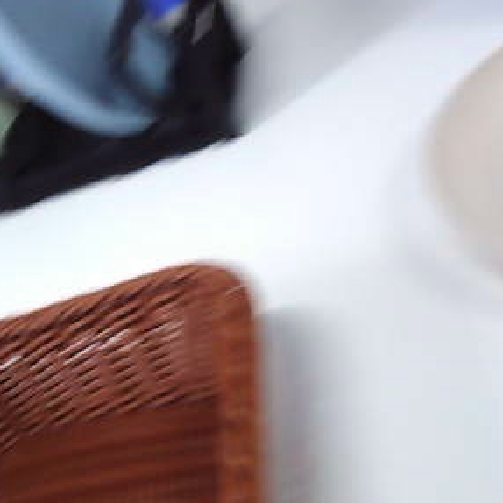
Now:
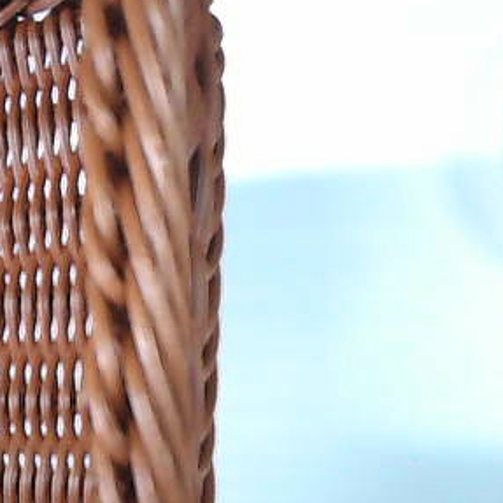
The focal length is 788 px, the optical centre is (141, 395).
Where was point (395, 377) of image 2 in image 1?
[373, 421]
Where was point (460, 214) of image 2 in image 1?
[407, 272]
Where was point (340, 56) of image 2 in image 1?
[277, 180]
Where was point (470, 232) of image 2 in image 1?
[420, 283]
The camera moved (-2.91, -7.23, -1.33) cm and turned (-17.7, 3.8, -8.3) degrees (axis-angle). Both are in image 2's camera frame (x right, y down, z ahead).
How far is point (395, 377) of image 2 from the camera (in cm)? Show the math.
Match in image 1: (373, 421)
Lens distortion: small
Without the rotation = (373, 421) rotated by (17.7, -3.8, 8.3) degrees = (335, 205)
Parallax in y = 205 - 377 = -172 px
Pixels from centre = 205 - 395 = -190 px
Depth = (focal length * move down - pixels from centre * move ahead) / parallax = (788 * (-7.23) - (-190) * (-1.33)) / (-172) = (-5697.24 - 252.7) / (-172) = -5949.94 / (-172) = 34.6 cm
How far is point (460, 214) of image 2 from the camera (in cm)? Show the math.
Match in image 1: (407, 272)
Lens distortion: small
Without the rotation = (407, 272) rotated by (17.7, -3.8, 8.3) degrees = (406, 49)
Parallax in y = 49 - 214 = -165 px
Pixels from centre = 49 - 395 = -346 px
Depth = (focal length * move down - pixels from centre * move ahead) / parallax = (788 * (-7.23) - (-346) * (-1.33)) / (-165) = (-5697.24 - 460.18) / (-165) = -6157.42 / (-165) = 37.3 cm
